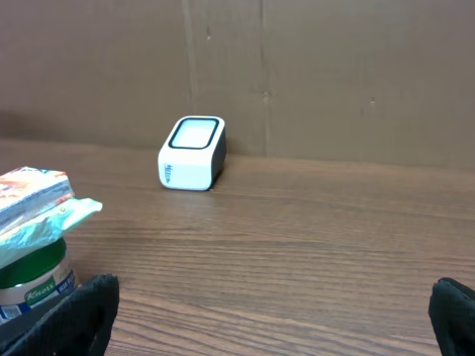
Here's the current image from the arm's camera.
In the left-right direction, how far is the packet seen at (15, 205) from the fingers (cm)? 20.5 left
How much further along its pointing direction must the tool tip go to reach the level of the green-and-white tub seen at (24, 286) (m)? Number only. 0.130
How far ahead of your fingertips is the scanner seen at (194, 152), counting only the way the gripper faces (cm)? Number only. 40.9
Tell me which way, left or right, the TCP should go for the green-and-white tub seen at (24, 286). left
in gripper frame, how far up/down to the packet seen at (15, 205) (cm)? 5.9 down
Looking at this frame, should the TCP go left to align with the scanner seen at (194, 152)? yes
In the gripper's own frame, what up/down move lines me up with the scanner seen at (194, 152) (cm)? 11.4 down
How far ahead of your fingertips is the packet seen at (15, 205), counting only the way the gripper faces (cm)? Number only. 14.8
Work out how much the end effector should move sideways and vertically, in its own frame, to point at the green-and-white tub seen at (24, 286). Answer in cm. 20.6 left, 12.5 down
